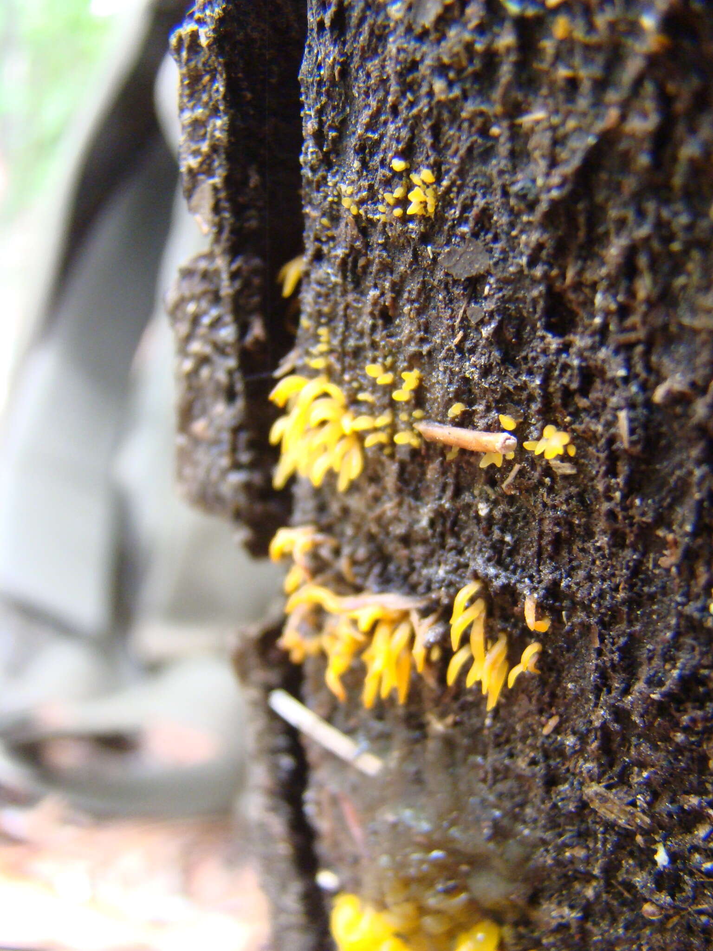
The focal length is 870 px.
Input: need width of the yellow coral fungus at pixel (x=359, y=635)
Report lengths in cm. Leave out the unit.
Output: 1.8
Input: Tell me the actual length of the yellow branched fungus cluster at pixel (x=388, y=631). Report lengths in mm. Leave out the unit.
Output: 31
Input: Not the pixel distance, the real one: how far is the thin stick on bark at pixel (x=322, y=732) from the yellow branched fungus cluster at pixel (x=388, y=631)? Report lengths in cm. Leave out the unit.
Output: 2.8
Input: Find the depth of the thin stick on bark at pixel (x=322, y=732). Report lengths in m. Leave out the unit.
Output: 0.123
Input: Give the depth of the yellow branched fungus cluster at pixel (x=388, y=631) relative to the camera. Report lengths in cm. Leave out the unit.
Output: 10.3
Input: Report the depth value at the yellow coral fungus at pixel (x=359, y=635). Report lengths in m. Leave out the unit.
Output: 0.107
